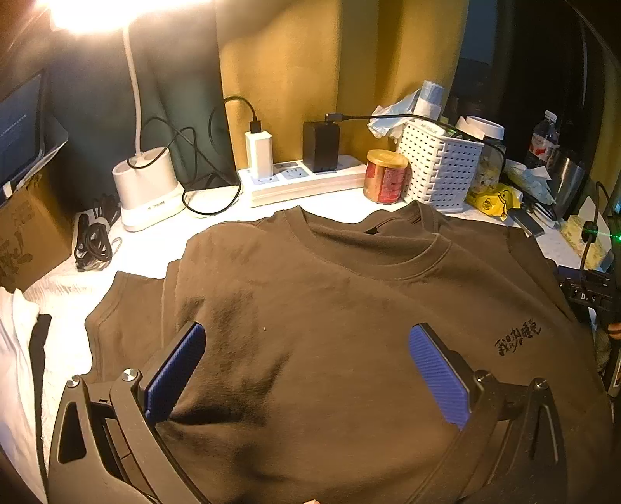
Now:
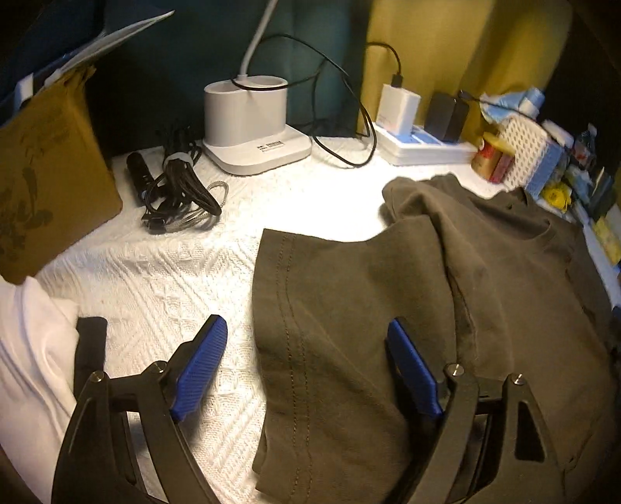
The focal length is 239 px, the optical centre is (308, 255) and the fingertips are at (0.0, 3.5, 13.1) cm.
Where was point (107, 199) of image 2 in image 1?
[61, 248]
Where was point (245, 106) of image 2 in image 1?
[136, 179]
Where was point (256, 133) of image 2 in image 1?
[148, 197]
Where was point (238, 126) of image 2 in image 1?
[134, 194]
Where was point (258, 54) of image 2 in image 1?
[144, 135]
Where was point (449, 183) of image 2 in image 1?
[288, 218]
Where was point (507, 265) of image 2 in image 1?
[318, 297]
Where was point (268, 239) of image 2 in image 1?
[117, 277]
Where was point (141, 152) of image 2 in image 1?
[86, 212]
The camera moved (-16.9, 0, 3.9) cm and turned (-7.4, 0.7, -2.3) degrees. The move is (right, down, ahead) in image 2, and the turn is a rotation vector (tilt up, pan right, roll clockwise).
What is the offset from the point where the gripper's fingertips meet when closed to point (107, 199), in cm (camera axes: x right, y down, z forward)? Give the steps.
In image 1: (61, 248)
Lens distortion: too large to triangulate
Depth by eye ≈ 13.9 cm
Right of the camera ≈ -16.4 cm
Down from the camera ≈ -4.6 cm
Offset = (right, down, depth) - fingertips = (-16.4, -4.6, 13.9) - (0.0, 3.5, 13.1) = (-16.4, -8.1, 0.8) cm
Between the fingers? no
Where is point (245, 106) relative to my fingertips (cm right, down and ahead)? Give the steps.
In image 1: (136, 179)
Lens distortion: too large to triangulate
Depth by eye ≈ 18.5 cm
Right of the camera ≈ -5.9 cm
Down from the camera ≈ -14.0 cm
Offset = (right, down, depth) - fingertips = (-5.9, -14.0, 18.5) - (0.0, 3.5, 13.1) = (-5.9, -17.5, 5.4) cm
Between the fingers? no
